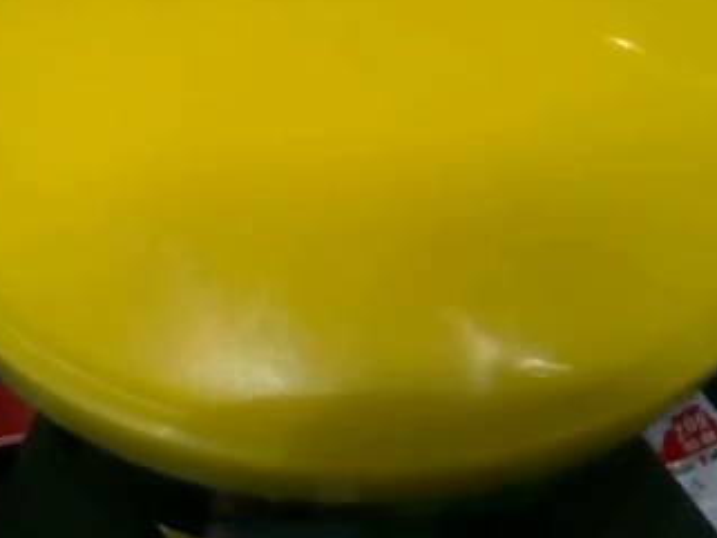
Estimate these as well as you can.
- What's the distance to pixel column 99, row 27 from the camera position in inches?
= 2.6
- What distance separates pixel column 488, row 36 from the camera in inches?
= 2.8
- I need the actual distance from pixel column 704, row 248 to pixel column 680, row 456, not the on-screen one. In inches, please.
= 31.5
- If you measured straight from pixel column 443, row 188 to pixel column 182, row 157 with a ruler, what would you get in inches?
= 0.9
